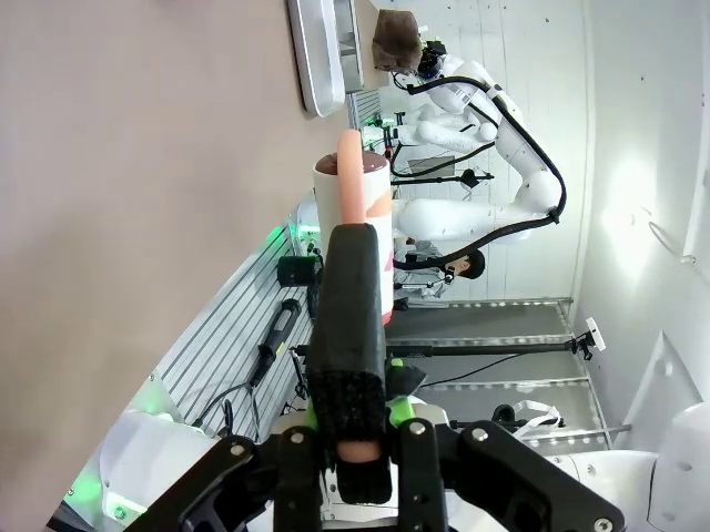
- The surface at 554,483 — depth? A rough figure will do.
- 8 centimetres.
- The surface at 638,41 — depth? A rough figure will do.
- 215 centimetres.
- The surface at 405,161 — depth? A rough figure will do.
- 297 centimetres.
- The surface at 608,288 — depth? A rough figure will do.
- 327 centimetres.
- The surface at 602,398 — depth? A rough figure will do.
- 310 centimetres.
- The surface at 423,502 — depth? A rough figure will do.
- 8 centimetres.
